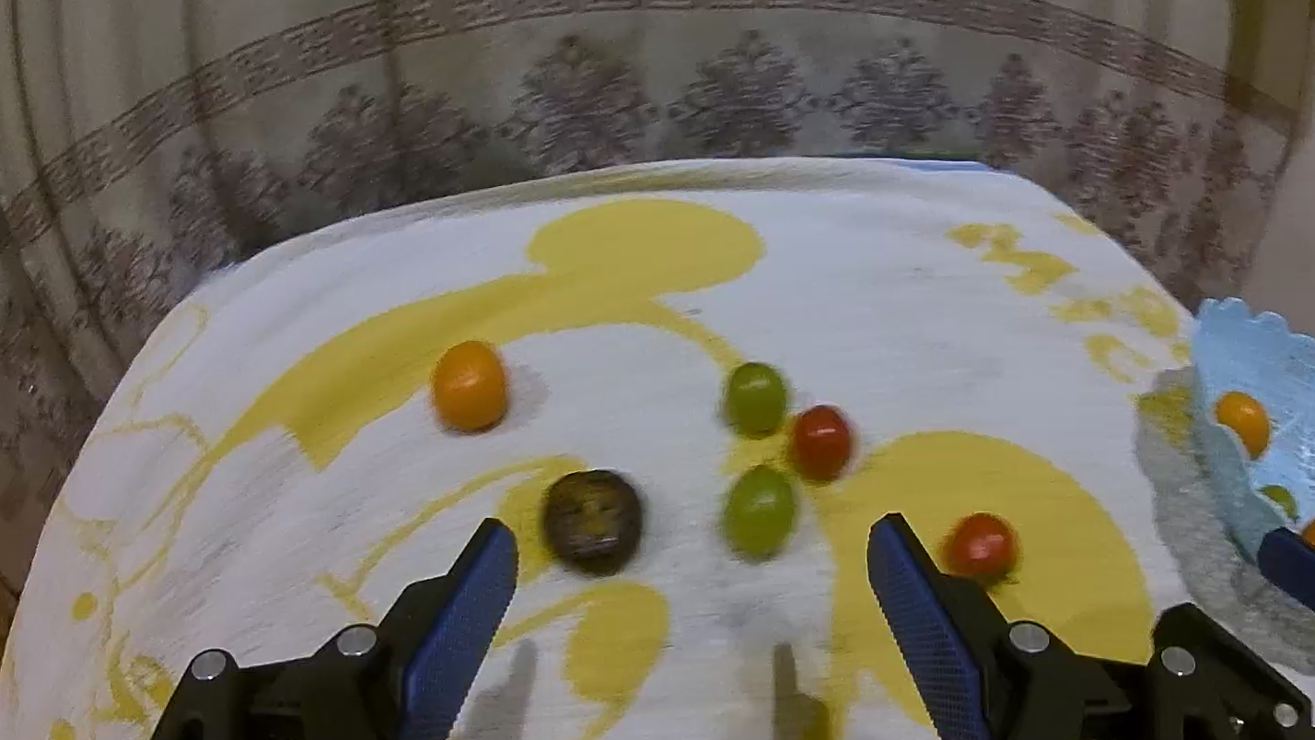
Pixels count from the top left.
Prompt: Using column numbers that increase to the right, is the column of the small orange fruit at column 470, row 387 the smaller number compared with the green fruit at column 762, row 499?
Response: yes

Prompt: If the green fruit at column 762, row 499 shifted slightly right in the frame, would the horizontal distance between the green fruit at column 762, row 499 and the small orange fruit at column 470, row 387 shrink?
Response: no

